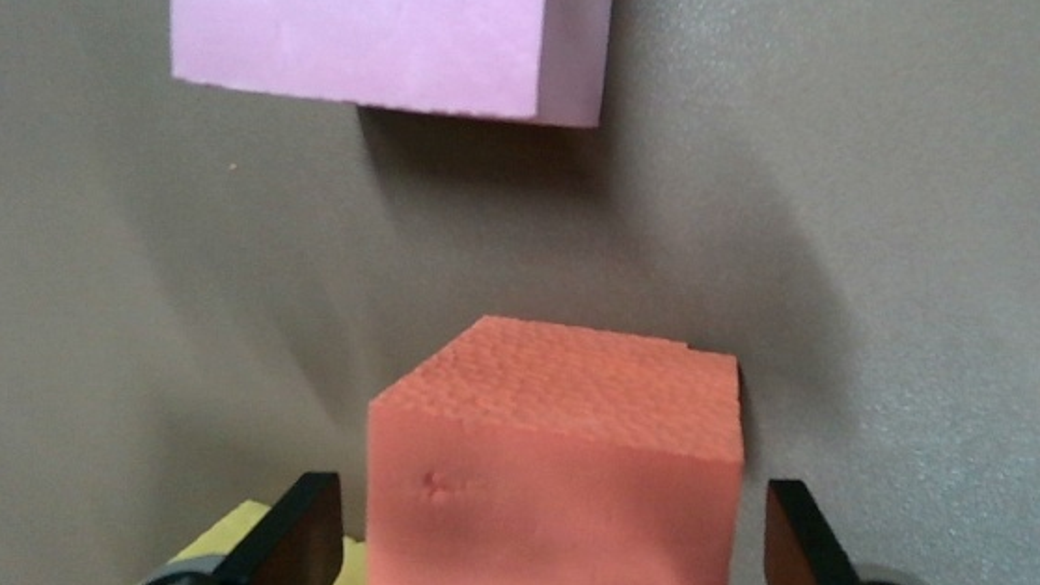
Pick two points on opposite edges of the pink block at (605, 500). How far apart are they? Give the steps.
True size ~ 5.8 cm
Opposite edges: (368, 500), (737, 500)
Size in the image = 737 - 368 = 369 px
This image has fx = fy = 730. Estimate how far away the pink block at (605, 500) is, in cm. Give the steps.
Depth = focal length * true size / size in the image = 730 * 5.8 / 369 = 11.5 cm
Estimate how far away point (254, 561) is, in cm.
11.6
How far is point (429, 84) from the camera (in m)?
0.11
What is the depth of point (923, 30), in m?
0.15
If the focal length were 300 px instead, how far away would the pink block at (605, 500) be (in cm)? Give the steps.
Depth = focal length * true size / size in the image = 300 * 5.8 / 369 = 4.7 cm
